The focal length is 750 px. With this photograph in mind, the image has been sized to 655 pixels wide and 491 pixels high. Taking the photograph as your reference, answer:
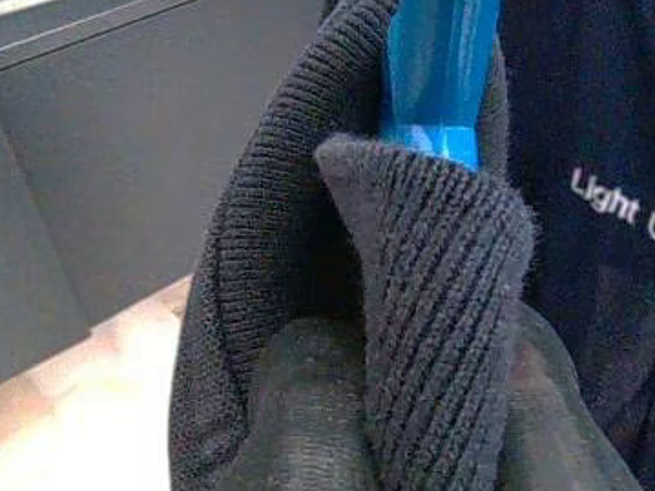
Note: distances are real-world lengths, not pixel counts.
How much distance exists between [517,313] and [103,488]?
0.916 m

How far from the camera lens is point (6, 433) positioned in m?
0.950

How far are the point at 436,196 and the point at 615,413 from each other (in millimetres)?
245

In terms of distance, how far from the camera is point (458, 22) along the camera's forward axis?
2.71 inches

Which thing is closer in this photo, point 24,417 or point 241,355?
point 241,355

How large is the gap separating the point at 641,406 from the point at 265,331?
21.2 centimetres

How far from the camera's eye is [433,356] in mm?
58

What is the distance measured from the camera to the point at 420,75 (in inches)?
2.92

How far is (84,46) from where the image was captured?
0.621 metres

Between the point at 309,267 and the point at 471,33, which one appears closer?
the point at 471,33

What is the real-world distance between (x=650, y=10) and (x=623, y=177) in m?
0.055

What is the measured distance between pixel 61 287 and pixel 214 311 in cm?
68.2

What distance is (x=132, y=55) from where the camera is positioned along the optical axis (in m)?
0.650

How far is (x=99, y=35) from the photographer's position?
625 millimetres

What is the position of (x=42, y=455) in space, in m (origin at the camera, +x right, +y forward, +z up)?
(-0.359, 0.922, -0.265)

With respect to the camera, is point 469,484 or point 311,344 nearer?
point 469,484

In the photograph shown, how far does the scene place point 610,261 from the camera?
0.265 metres

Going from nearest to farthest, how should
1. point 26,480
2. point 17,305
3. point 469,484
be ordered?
point 469,484
point 17,305
point 26,480

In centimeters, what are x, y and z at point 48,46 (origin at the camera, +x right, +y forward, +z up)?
(-22.1, 60.5, 15.6)

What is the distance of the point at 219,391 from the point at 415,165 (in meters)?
0.052

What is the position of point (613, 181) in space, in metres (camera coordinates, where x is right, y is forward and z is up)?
(0.099, 0.254, 0.022)

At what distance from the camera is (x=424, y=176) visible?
2.42 inches

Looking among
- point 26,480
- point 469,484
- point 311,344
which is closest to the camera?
point 469,484
